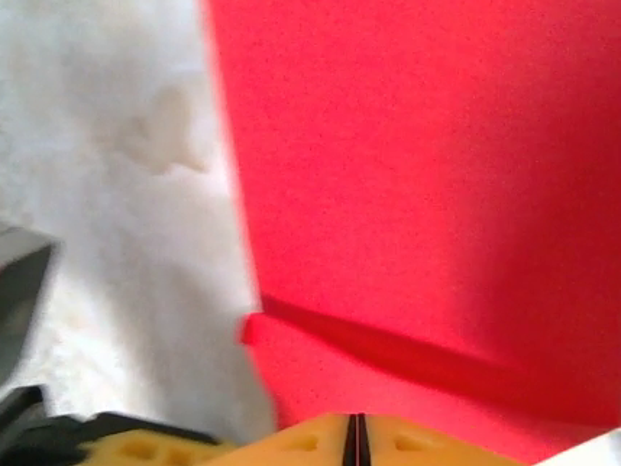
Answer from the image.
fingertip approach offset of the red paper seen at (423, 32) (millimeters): 35
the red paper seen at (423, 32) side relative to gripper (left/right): right
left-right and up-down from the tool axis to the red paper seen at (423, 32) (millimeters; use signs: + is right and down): (11, -60)
